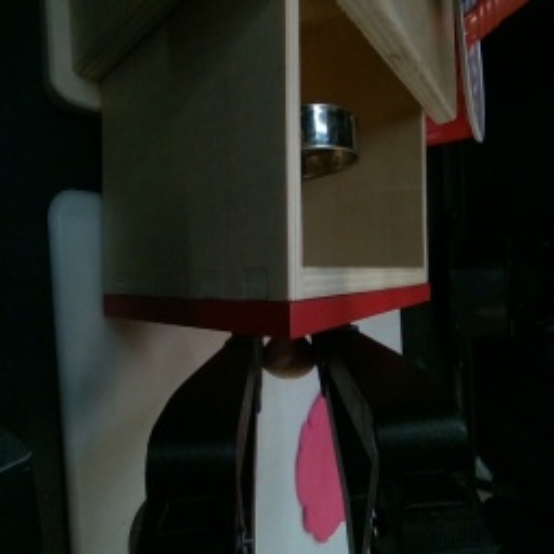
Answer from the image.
The z-distance from the camera to point (187, 152) is 3.7 in.
For point (401, 368) versus point (154, 451), closer to the camera is point (154, 451).
The z-distance from the camera to point (180, 150) is 3.8 in.
distance from point (146, 526) to point (117, 98) is roughly 4.0 in
Of the two, point (146, 526) and point (117, 98), the one nearest the camera is point (146, 526).
From the lens, point (85, 66) is about 4.5 in away.
